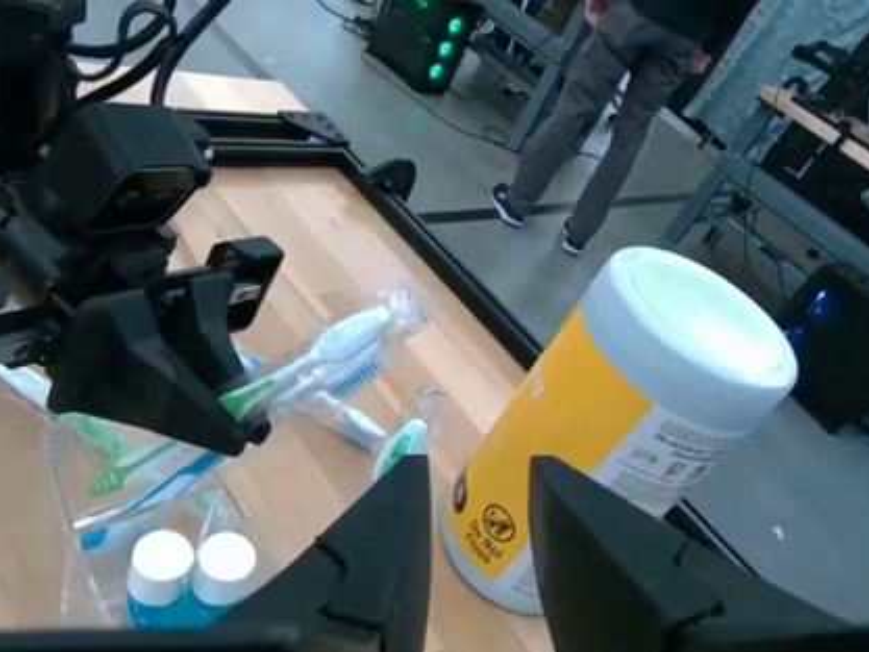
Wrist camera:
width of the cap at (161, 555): 2.2 centimetres
